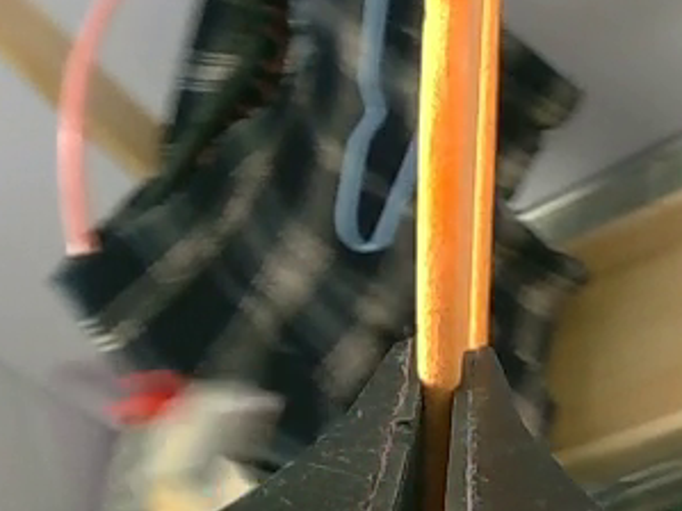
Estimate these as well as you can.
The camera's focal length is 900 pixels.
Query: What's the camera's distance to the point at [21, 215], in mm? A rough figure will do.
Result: 1025 millimetres
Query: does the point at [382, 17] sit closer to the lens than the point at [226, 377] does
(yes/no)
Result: No
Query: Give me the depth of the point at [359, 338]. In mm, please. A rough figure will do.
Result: 630 millimetres
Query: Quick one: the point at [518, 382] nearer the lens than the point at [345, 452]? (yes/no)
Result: No
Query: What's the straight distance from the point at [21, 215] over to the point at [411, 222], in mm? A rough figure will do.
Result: 519 millimetres
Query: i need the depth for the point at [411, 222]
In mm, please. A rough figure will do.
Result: 688 millimetres
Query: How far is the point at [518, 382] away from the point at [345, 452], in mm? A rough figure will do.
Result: 630 millimetres
